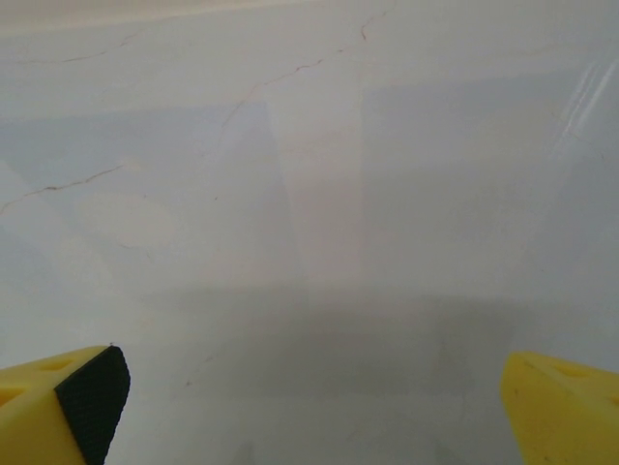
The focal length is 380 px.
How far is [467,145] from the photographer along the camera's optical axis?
217 millimetres

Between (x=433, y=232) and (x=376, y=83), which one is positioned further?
(x=376, y=83)

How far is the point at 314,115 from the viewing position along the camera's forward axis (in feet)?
0.820

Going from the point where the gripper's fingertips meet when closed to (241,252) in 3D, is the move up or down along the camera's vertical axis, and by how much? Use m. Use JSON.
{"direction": "up", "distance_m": 0.024}

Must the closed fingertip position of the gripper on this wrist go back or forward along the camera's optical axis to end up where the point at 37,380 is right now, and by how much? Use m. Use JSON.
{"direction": "back", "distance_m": 0.020}

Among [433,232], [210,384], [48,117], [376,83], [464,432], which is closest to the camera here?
[464,432]

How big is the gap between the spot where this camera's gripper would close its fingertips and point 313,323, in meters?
0.069

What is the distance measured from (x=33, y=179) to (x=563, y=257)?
0.304 meters

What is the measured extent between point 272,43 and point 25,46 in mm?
254

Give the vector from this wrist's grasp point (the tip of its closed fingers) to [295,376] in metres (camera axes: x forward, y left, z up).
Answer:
(0.056, 0.006, -0.023)

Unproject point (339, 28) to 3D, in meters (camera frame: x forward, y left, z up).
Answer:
(0.318, -0.027, 0.171)

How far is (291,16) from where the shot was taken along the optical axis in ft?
1.119

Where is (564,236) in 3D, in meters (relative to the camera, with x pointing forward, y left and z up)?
(0.174, -0.119, -0.002)

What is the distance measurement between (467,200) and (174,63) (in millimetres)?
258

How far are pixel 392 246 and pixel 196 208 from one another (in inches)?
4.25

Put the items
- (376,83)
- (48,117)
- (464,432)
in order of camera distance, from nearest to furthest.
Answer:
(464,432) < (376,83) < (48,117)

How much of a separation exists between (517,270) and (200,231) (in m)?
0.154

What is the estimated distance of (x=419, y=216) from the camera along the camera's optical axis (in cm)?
19.1

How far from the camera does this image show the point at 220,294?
177 mm

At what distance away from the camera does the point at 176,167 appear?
234 millimetres

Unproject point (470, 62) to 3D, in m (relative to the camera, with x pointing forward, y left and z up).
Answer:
(0.266, -0.115, 0.120)

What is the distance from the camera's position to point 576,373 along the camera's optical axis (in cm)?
7.9

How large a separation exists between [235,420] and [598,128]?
24.3 centimetres

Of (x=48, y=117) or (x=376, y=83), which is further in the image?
(x=48, y=117)

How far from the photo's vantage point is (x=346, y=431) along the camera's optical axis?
0.136m

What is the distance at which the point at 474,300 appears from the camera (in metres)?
0.161

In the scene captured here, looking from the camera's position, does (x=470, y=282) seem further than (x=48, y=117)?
No
